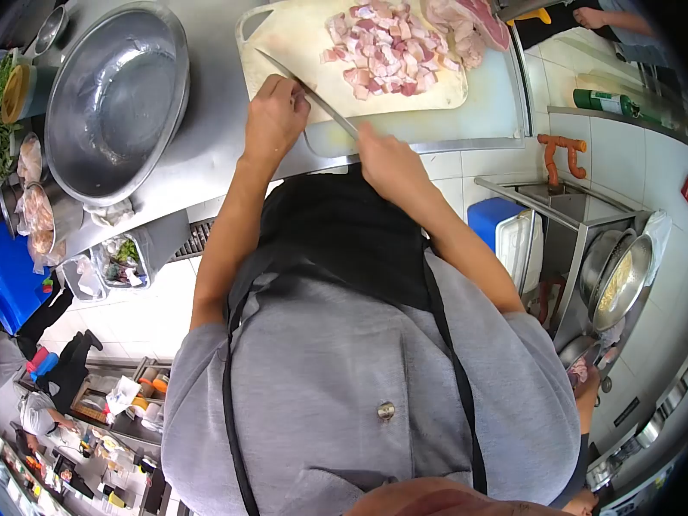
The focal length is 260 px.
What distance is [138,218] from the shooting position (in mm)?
433

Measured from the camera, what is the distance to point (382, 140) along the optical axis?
0.31m

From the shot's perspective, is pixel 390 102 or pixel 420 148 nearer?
pixel 390 102

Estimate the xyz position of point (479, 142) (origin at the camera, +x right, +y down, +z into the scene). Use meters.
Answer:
(0.259, -0.216, 0.416)

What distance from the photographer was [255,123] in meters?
0.29

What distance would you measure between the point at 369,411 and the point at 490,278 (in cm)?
23.5

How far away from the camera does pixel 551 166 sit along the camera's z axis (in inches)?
46.35

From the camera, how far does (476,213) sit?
1.37 metres

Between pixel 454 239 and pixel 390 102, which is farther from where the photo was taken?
pixel 390 102

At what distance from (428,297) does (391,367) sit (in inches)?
2.85

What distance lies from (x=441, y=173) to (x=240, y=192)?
3.984 feet

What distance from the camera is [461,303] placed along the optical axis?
214mm

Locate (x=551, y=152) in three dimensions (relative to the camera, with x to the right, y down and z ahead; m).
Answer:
(1.272, -0.642, 1.131)

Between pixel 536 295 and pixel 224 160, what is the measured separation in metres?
2.01

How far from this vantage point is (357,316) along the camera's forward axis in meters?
0.20

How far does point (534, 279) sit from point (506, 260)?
0.27m

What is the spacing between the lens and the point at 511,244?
1079 mm

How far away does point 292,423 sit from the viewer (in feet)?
0.50

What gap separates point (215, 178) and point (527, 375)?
0.51 meters

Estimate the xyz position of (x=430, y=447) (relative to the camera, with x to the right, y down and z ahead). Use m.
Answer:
(0.059, 0.121, 0.131)
